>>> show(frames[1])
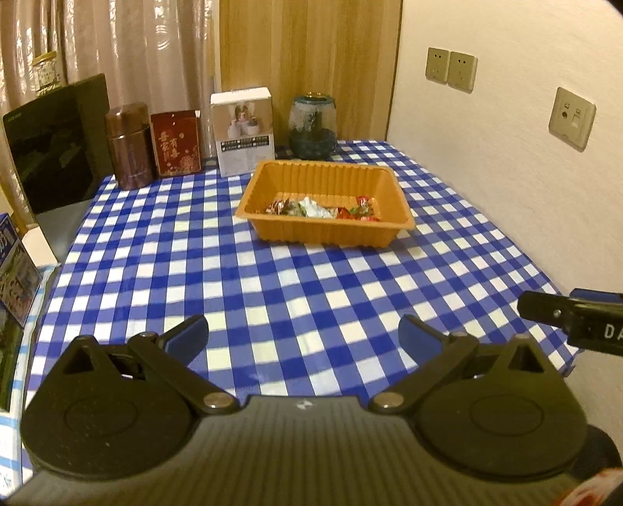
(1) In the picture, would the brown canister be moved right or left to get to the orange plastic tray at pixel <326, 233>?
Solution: right
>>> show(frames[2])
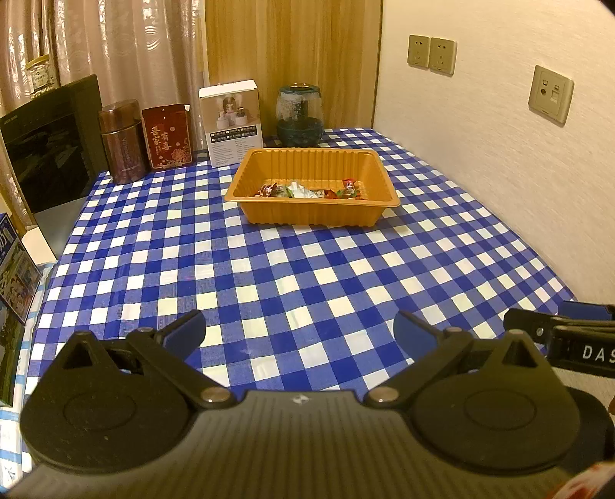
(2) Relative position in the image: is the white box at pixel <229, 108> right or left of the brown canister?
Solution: right
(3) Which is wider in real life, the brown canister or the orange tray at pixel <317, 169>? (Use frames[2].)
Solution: orange tray
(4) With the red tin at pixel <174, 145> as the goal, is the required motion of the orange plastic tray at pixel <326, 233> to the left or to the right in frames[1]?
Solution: left
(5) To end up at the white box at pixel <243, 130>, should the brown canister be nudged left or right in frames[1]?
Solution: right
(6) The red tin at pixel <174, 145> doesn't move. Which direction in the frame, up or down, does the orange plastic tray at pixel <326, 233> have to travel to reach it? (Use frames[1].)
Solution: up
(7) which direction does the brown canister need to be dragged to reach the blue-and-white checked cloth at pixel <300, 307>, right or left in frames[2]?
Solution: right
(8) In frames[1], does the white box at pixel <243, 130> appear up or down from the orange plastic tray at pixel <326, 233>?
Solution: up
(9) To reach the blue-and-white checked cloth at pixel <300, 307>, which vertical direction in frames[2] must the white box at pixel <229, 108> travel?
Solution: down
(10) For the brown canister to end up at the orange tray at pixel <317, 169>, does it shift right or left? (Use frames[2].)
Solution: right
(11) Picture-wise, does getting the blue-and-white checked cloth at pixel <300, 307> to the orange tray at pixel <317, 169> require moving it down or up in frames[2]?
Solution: up
